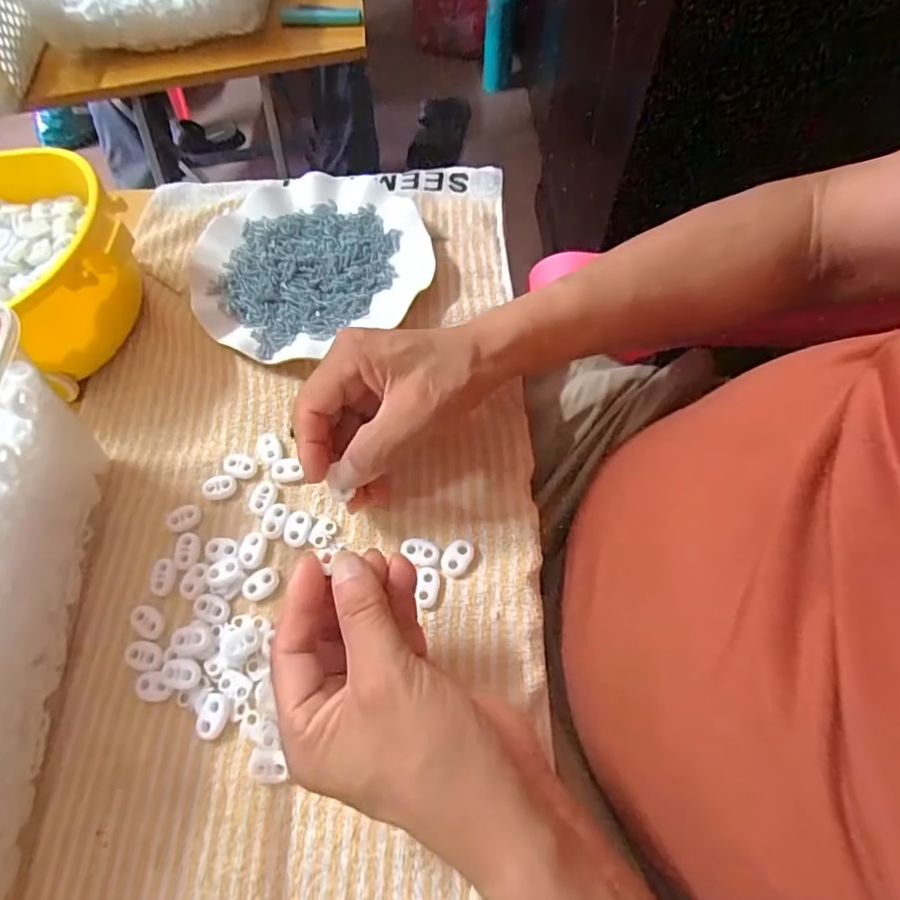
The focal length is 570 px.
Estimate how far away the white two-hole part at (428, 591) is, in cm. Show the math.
Edges: (430, 567), (427, 609)
Physical span ≈ 2.4 cm
Span in pixels = sqrt((430 - 427)^2 + (609 - 567)^2) = 42 px
Distance from the camera = focal length * physical span / span in pixels = 570 * 2.4 / 42 = 32.6 cm
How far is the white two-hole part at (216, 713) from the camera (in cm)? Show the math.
Edges: (212, 691), (212, 741)
Physical span ≈ 2.6 cm
Span in pixels = 741 - 691 = 50 px
Distance from the camera = focal length * physical span / span in pixels = 570 * 2.6 / 50 = 29.6 cm
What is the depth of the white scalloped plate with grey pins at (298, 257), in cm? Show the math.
Edges: (189, 265), (435, 265)
Physical span ≈ 19.3 cm
Span in pixels = 435 - 189 = 246 px
Distance from the camera = focal length * physical span / span in pixels = 570 * 19.3 / 246 = 44.7 cm
